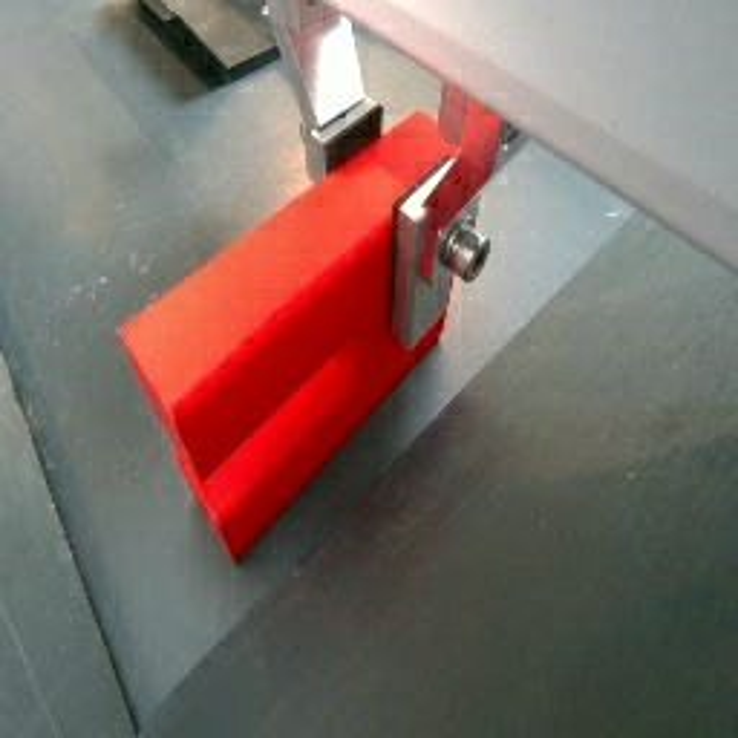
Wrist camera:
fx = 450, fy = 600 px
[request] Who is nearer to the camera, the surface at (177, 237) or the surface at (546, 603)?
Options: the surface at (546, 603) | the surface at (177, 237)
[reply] the surface at (546, 603)
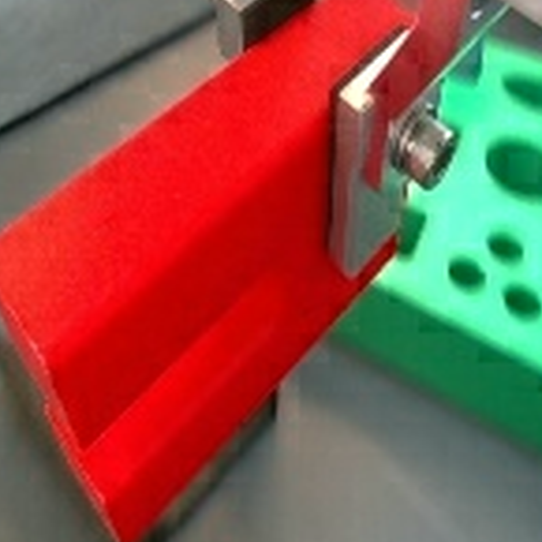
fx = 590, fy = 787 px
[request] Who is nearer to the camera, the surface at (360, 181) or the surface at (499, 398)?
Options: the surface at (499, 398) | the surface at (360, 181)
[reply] the surface at (360, 181)
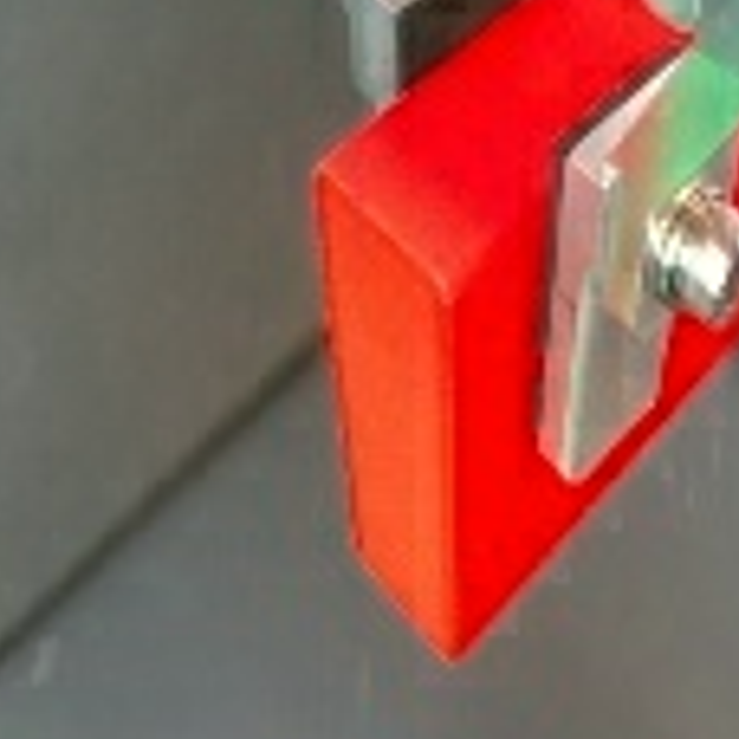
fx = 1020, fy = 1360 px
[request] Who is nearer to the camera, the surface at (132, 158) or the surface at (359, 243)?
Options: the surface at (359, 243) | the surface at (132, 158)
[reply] the surface at (359, 243)
